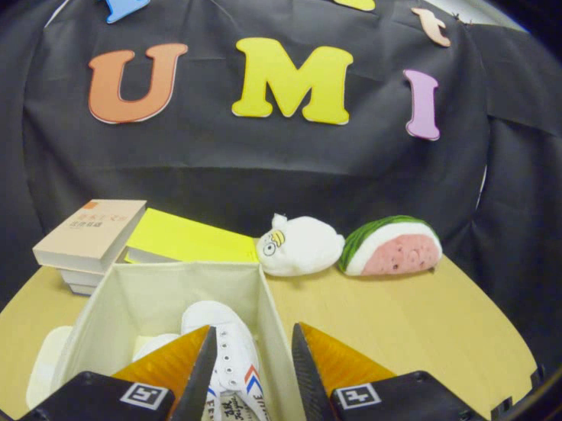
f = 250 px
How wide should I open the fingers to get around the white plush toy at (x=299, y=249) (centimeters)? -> 18.1 centimeters
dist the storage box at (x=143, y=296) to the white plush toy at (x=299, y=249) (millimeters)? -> 304 millimeters
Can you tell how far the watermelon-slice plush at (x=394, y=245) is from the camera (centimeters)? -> 48.0 centimeters
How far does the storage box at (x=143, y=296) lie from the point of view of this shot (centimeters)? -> 28.5 centimeters
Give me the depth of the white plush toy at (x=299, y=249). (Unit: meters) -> 0.476 meters
